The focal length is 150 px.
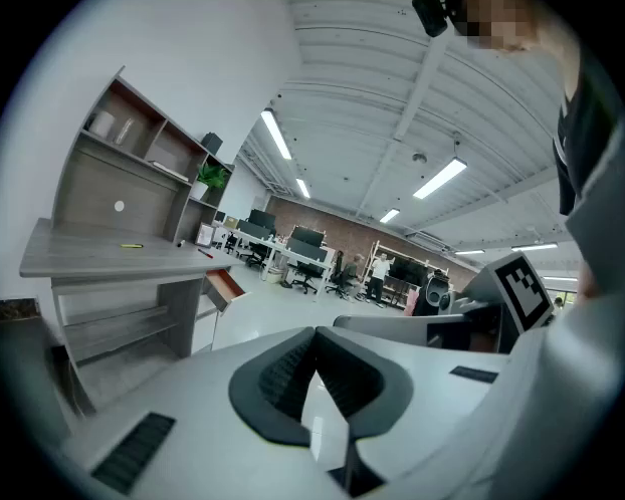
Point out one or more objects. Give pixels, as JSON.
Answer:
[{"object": "desk", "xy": [115, 257]}]

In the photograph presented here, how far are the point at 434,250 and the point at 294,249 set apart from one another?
467.4 cm

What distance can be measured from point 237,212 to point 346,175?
10.766 feet

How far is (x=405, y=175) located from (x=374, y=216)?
2.03m

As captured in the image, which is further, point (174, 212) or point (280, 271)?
point (280, 271)

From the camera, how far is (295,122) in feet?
7.05

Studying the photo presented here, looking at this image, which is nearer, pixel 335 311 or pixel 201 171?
pixel 201 171

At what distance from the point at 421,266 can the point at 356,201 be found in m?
2.94

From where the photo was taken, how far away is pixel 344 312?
280.0 centimetres

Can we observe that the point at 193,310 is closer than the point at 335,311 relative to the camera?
Yes

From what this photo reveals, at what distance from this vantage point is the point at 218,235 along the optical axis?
3.89 metres

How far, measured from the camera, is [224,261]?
786 mm

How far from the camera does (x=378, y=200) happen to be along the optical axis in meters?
3.88

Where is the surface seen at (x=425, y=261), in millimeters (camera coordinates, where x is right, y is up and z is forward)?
(3739, -388, 4331)

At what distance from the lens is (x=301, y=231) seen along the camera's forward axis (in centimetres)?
291.6

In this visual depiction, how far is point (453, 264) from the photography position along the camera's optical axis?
4182 millimetres

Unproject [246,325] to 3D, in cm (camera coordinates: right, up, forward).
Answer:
(-65.8, -76.1, 136.0)

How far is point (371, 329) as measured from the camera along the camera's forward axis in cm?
10.0
